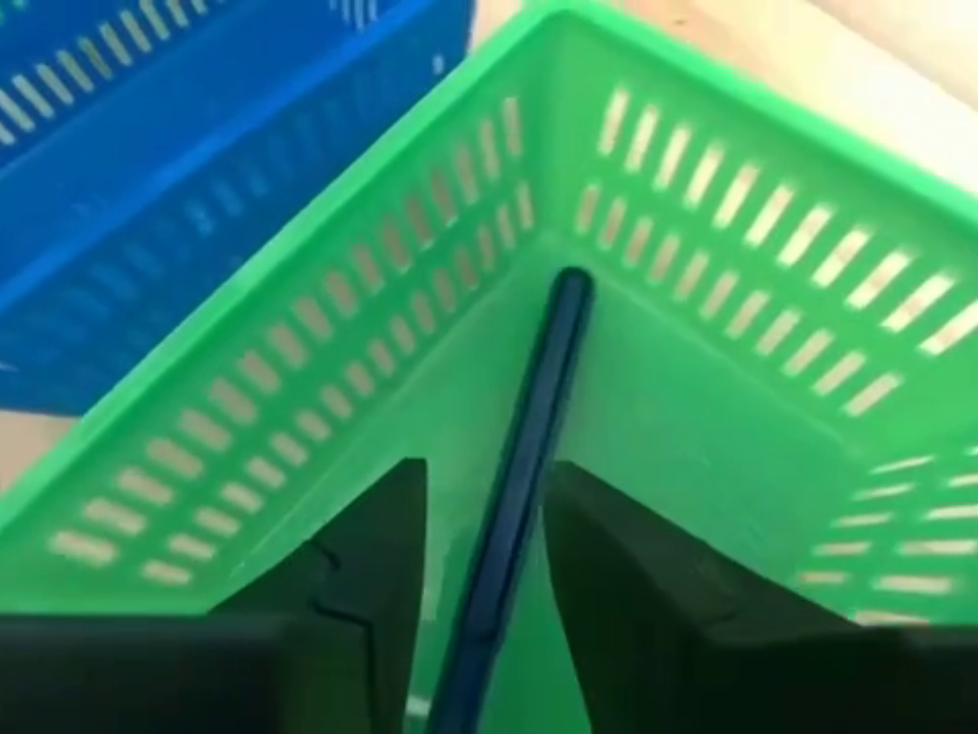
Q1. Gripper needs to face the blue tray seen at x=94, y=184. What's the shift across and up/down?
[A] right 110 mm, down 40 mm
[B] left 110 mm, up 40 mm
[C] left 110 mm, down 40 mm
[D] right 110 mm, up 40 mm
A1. B

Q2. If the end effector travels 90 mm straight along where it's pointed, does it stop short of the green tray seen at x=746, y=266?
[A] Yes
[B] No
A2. B

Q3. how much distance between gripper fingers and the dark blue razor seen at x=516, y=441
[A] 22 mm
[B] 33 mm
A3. B

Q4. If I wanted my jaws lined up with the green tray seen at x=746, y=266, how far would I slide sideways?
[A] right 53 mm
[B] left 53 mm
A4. A

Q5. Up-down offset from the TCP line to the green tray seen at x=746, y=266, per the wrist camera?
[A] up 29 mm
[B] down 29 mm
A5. A

